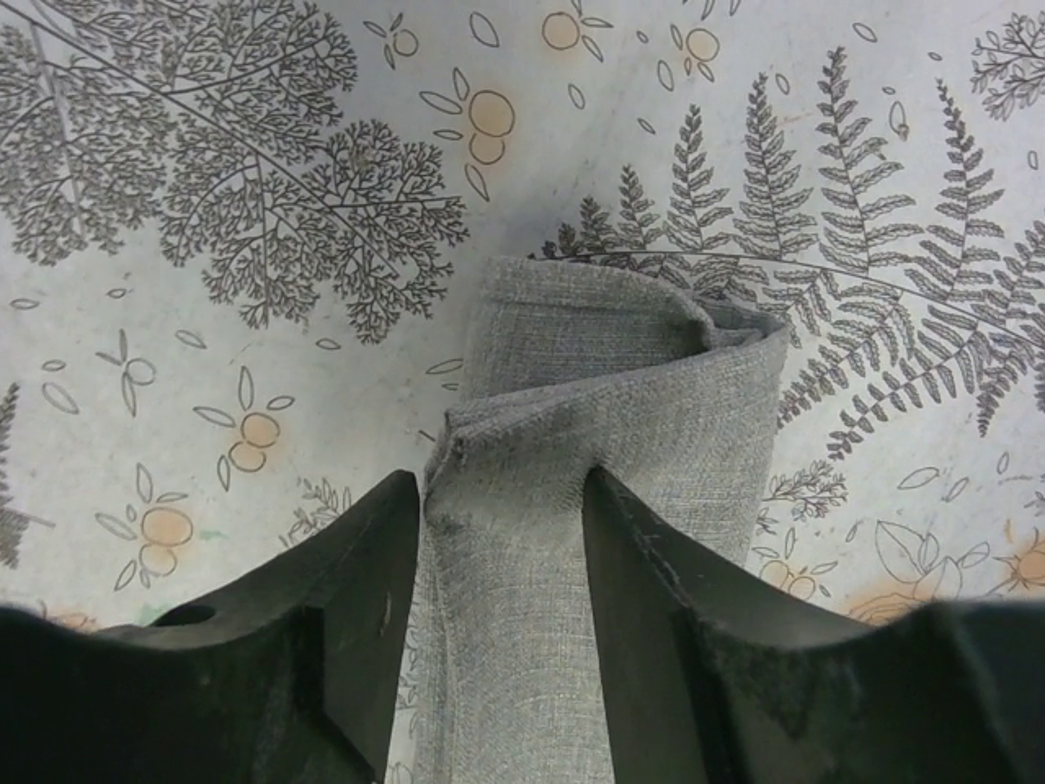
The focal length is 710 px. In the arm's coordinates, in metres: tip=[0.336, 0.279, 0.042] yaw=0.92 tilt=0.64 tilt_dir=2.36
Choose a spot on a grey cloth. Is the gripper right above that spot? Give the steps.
Grey cloth: pixel (624, 374)
Spot straight below the gripper: (499, 486)
Offset right in the image ≈ 0.027 m
Offset up in the image ≈ 0.023 m
Image right, in the arm's axes = (cos(yaw), sin(yaw)) = (cos(0.92), sin(0.92)) = (0.606, 0.796)
Image up, in the arm's axes = (-sin(yaw), cos(yaw)) = (-0.796, 0.606)
Move = offset right × image right + offset up × image up = 0.027 × (0.606, 0.796) + 0.023 × (-0.796, 0.606) = (-0.002, 0.035) m
Goal = tip + move = (0.336, 0.279) + (-0.002, 0.035) = (0.334, 0.314) m
Length of the move = √((-0.002)² + 0.035²) = 0.035 m
Lined up (within 0.02 m)? 0.035 ≥ 0.02, so no
